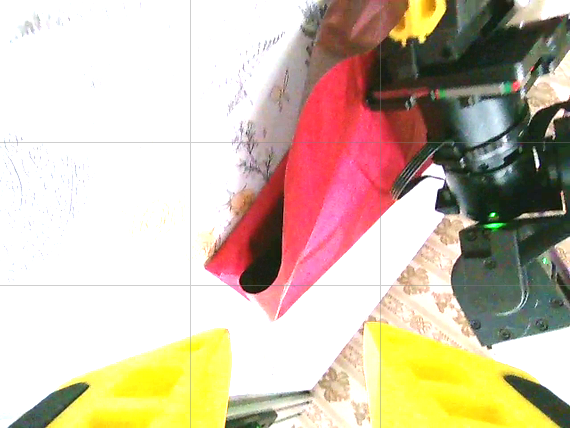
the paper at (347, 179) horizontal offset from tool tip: Right 40mm
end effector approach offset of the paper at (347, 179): 163mm
